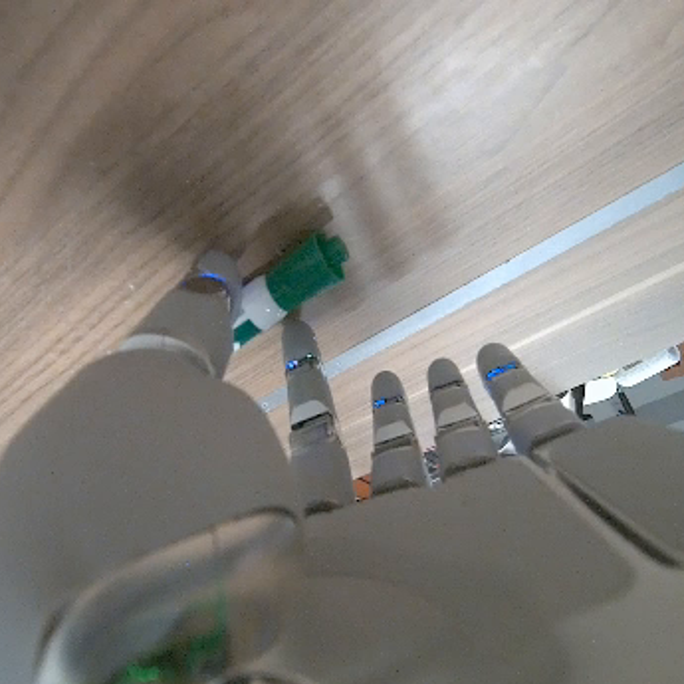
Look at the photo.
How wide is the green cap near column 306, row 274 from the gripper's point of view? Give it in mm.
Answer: I'd estimate 15 millimeters.
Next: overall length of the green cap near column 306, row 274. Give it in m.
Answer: Around 0.028 meters long.
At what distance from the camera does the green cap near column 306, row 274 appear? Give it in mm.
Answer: Approximately 147 millimeters.
